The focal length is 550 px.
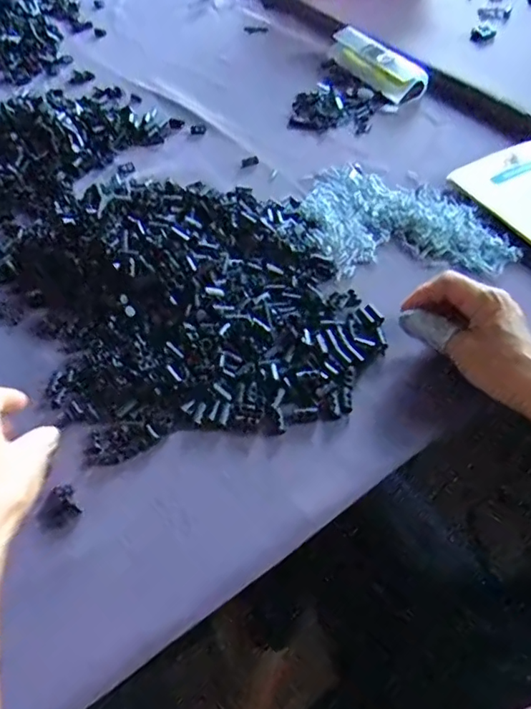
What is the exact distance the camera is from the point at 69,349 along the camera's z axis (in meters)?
0.453

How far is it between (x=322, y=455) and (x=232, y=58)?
2.135 ft

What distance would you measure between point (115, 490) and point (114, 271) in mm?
191

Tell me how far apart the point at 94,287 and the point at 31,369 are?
0.086m

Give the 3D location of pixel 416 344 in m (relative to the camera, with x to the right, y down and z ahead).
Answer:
(0.117, -0.007, 0.425)

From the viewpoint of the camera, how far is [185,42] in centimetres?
83.7

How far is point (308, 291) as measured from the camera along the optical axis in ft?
1.577

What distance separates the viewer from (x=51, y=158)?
23.96 inches

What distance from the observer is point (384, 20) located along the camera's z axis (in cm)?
101.5

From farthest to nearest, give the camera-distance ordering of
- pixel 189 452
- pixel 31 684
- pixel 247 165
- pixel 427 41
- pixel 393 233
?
pixel 427 41 → pixel 247 165 → pixel 393 233 → pixel 189 452 → pixel 31 684

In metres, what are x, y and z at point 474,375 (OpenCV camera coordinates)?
(0.149, 0.015, 0.391)

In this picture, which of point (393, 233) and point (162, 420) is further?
point (393, 233)

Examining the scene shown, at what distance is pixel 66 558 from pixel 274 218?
0.357 metres

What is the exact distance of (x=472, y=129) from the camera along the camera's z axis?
0.661m

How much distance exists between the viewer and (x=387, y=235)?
52.9cm

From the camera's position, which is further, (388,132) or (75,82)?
(75,82)

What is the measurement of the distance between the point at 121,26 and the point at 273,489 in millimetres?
832

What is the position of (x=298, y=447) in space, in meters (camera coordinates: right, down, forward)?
(0.023, 0.066, 0.392)

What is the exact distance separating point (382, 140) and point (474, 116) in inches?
5.32

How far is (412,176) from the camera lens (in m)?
0.599

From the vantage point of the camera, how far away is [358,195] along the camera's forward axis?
1.829 feet

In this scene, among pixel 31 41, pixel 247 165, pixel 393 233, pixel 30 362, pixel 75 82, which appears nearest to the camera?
pixel 30 362

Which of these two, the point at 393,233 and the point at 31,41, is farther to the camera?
the point at 31,41
